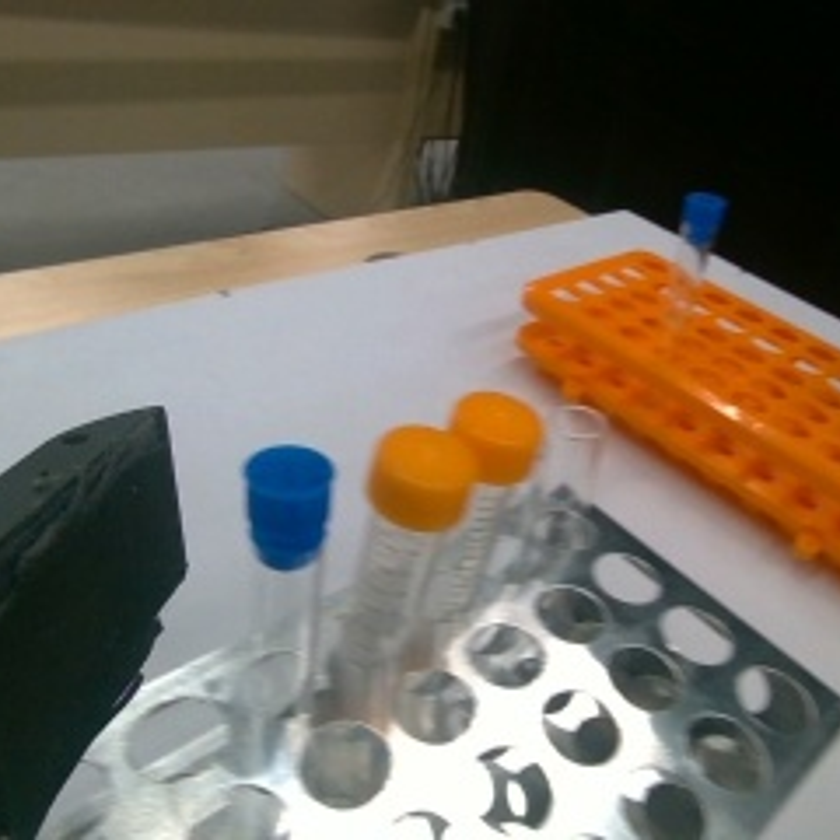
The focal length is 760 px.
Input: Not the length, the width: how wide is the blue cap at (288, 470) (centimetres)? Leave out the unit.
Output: 1.4
